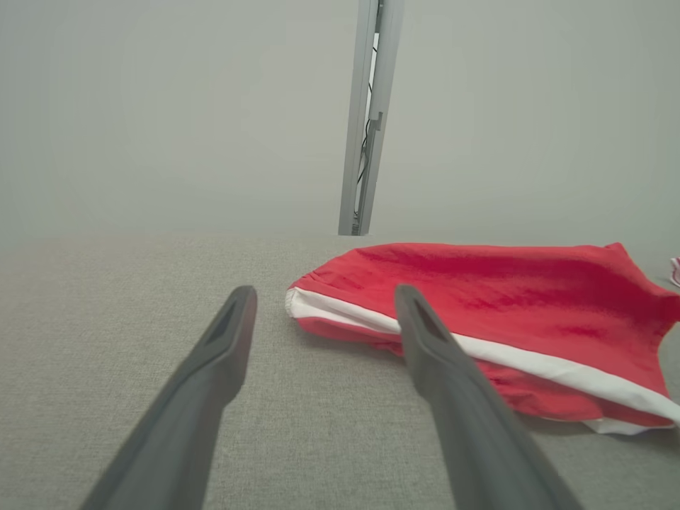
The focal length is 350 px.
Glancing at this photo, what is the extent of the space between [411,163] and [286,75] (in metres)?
0.293

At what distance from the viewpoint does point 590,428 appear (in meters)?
0.220

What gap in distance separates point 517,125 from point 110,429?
0.793m

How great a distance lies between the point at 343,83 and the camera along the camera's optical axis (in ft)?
2.100

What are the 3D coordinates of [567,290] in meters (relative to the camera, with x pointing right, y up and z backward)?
(0.176, -0.028, -0.269)

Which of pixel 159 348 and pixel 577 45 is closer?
pixel 159 348

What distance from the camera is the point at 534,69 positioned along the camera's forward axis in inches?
25.95

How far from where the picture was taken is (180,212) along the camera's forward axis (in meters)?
0.720

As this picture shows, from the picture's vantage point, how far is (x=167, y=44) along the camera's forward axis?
583 millimetres

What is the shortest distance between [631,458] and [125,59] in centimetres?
81.0

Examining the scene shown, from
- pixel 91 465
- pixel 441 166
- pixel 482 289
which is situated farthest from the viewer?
pixel 441 166

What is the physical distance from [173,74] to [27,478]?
24.80 inches

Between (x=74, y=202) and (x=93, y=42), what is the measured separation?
12.07 inches

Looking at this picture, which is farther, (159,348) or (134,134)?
(134,134)

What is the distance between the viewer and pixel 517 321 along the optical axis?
264 mm

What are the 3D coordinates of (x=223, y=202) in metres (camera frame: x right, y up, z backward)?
(-0.241, 0.107, -0.719)

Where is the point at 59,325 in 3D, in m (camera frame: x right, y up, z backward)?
(-0.224, -0.056, -0.264)

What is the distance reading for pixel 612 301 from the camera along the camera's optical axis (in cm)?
26.6

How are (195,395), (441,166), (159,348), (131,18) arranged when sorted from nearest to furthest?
(195,395) → (159,348) → (131,18) → (441,166)

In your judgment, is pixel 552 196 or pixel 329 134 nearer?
pixel 329 134

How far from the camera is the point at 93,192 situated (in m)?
0.683

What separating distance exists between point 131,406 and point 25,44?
69.6 cm

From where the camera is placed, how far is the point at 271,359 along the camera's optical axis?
9.78 inches
